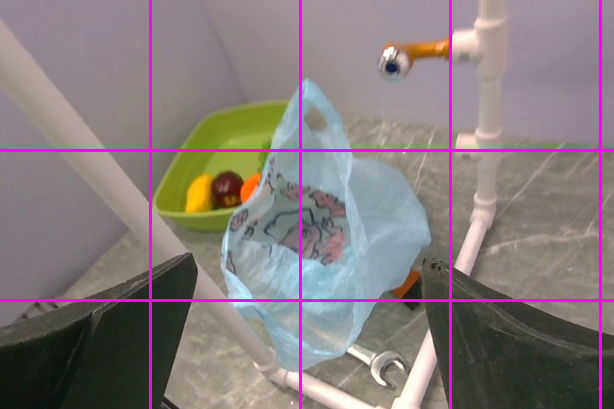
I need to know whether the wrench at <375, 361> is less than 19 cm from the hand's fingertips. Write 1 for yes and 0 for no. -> 0
